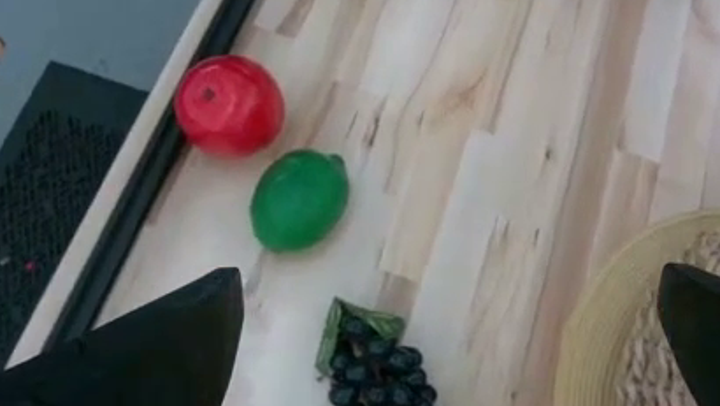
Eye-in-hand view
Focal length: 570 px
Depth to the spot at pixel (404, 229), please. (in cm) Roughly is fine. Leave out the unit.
48
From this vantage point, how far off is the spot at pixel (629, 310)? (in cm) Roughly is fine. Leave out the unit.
46
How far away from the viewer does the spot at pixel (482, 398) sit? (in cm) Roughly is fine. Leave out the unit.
44
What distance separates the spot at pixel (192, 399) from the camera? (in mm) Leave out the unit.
89
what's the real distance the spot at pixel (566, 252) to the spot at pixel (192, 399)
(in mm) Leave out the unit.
438
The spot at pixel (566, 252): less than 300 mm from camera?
Nope.
